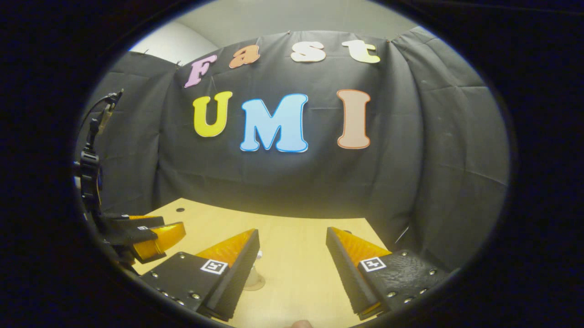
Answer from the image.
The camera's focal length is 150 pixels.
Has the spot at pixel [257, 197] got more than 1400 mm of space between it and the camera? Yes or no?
no

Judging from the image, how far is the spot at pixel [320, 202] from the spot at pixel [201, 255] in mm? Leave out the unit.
633

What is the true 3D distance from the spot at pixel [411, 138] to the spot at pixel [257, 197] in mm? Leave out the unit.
833

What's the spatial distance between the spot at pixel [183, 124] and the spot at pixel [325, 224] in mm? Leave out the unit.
1091

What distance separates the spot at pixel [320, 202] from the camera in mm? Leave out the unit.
666

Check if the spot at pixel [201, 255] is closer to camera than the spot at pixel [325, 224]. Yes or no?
yes

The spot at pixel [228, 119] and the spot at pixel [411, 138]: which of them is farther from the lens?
spot at pixel [228, 119]

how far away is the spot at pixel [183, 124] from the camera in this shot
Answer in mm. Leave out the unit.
740

